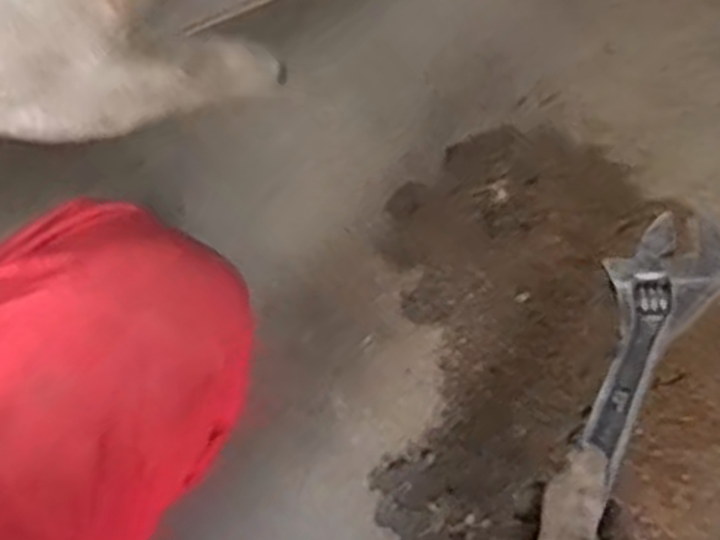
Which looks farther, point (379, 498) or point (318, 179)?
point (318, 179)

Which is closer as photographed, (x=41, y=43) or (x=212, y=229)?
(x=41, y=43)

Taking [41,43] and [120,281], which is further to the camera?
[120,281]

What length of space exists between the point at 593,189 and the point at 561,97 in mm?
99

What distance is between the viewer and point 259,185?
0.918 meters

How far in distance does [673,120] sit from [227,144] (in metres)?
0.419

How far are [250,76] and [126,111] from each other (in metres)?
0.051

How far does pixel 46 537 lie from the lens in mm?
522

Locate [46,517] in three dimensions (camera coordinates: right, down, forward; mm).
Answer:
(-161, 127, 523)

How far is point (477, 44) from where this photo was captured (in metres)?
0.972

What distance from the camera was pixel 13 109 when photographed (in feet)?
1.304

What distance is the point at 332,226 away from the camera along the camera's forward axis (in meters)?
0.912

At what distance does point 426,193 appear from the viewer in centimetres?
92.5

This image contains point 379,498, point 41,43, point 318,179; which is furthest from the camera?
point 318,179

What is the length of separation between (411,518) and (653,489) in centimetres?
20.5

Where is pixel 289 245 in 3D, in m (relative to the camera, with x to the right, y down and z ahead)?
(-0.063, -0.022, 0.905)

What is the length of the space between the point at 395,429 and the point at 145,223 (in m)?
0.339

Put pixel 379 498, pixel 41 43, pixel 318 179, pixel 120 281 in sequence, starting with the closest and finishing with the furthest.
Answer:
pixel 41 43 < pixel 120 281 < pixel 379 498 < pixel 318 179

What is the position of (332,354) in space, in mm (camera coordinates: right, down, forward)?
(-23, 73, 875)

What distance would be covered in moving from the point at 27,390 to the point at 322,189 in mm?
434

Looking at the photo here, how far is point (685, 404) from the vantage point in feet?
2.826

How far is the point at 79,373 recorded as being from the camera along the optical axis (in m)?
0.544

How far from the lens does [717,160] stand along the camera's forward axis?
943 mm
